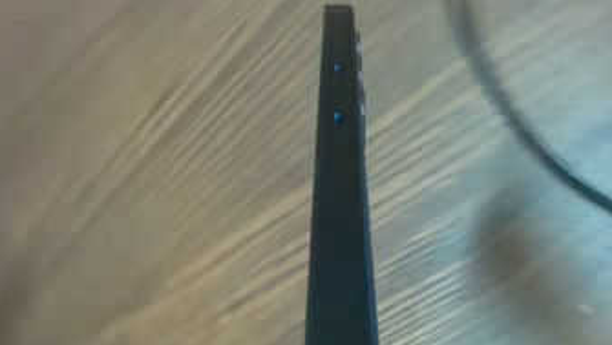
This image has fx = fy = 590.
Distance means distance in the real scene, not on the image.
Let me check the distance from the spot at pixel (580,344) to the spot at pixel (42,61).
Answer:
Around 17.8 in.
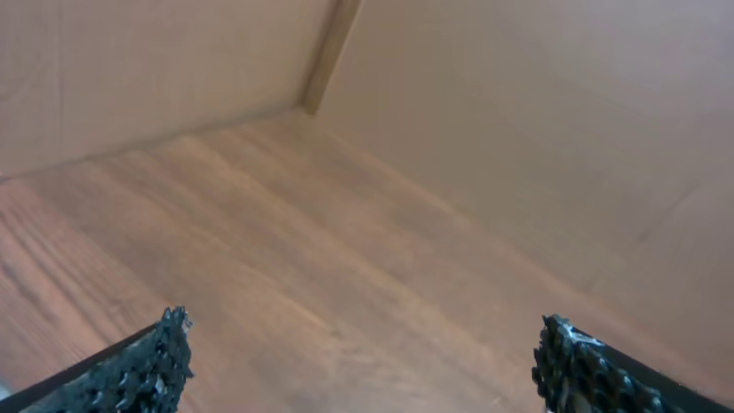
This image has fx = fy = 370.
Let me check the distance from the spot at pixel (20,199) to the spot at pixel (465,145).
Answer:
Around 31.9 in.
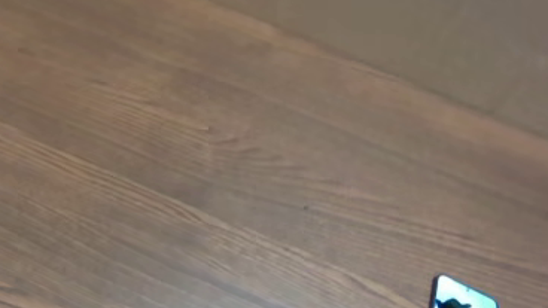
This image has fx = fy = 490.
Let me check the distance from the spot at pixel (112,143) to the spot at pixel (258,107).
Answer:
Around 8.3 in.
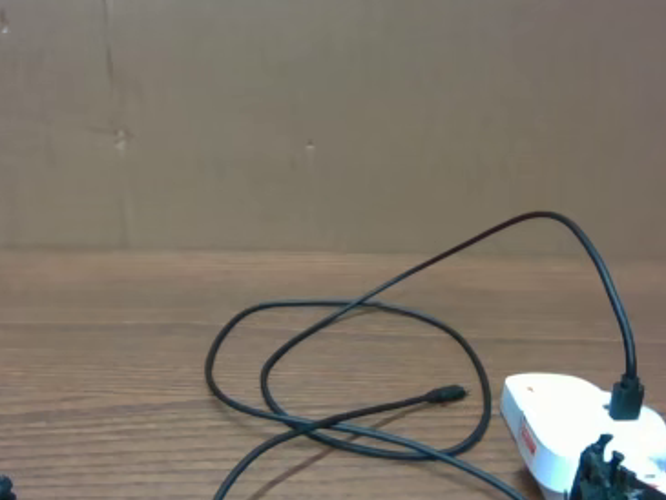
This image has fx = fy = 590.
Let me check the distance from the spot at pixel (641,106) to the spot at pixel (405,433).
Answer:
Around 16.6 in.
